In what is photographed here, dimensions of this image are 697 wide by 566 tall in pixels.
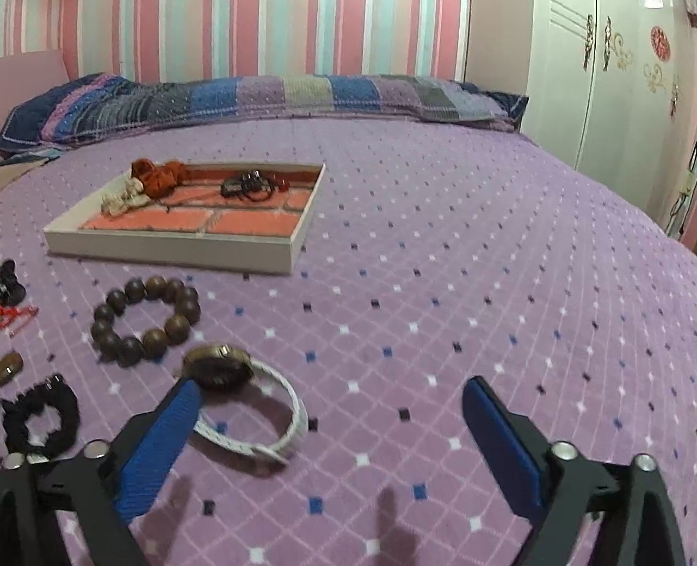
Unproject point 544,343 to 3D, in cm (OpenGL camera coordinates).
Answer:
(16.2, -4.9, -24.1)

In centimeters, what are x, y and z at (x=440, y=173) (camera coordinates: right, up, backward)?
(17.4, 20.6, -59.3)

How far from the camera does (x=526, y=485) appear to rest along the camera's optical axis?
6.4cm

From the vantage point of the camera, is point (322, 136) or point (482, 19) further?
point (482, 19)

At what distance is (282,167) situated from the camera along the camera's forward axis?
47.6cm

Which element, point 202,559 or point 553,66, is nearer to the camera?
point 202,559

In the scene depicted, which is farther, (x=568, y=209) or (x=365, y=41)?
(x=365, y=41)

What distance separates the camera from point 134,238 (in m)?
0.285

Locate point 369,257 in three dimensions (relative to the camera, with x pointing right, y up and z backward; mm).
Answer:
(21, 25, -333)

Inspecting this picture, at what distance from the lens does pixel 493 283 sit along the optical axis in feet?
1.015

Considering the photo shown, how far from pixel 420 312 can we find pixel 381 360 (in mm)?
63

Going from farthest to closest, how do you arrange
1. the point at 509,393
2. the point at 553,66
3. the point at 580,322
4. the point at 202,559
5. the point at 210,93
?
the point at 553,66, the point at 210,93, the point at 580,322, the point at 509,393, the point at 202,559

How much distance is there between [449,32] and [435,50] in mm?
147

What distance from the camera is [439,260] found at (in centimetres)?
33.9

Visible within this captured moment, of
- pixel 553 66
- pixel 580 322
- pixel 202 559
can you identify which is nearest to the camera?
pixel 202 559

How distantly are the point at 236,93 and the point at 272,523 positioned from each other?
1175 mm

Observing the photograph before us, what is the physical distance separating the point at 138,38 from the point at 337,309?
191.6 centimetres

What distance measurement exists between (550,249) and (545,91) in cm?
121.0

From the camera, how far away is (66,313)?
224 mm

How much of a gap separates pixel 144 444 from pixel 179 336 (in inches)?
6.15

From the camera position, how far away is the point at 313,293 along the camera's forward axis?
0.910ft

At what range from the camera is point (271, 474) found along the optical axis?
0.487 feet

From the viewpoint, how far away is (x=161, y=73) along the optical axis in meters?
1.307
